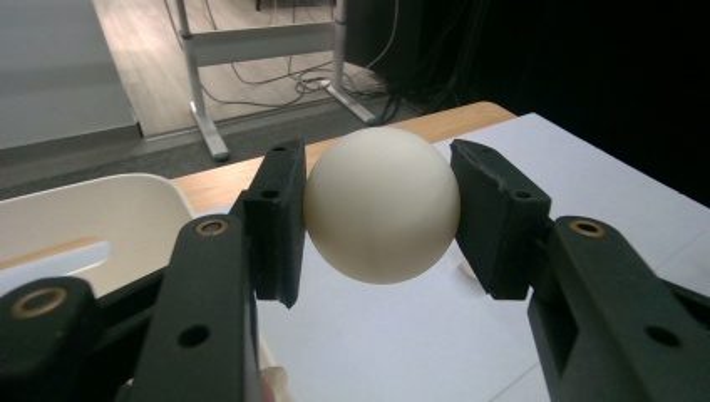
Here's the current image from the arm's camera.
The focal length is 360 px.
more distant of the surface at (225, 208) / the surface at (519, 360):
the surface at (225, 208)
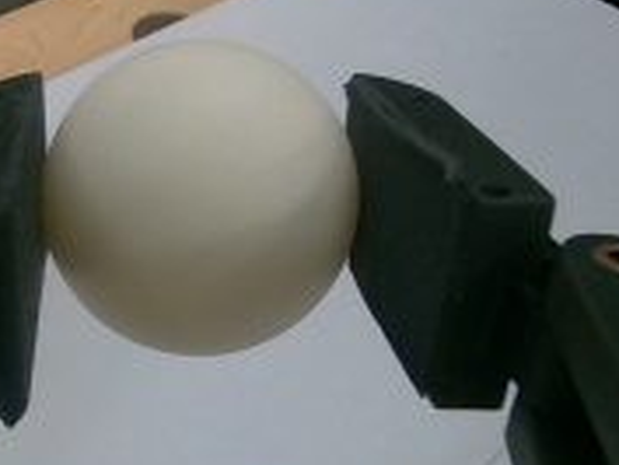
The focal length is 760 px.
more distant of the surface at (470, 312) / the surface at (33, 19):
the surface at (33, 19)
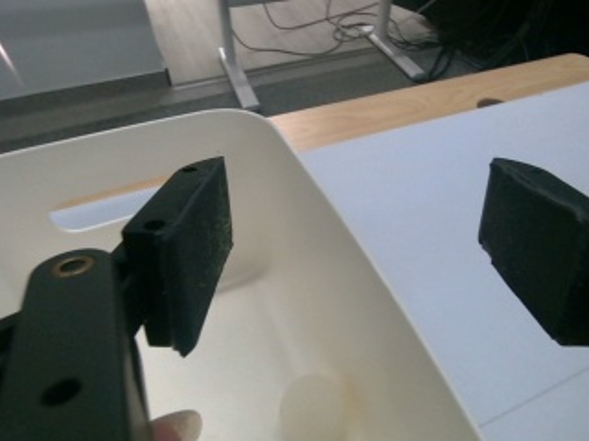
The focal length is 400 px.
more distant of the surface at (453, 21) / the surface at (529, 153):
the surface at (453, 21)
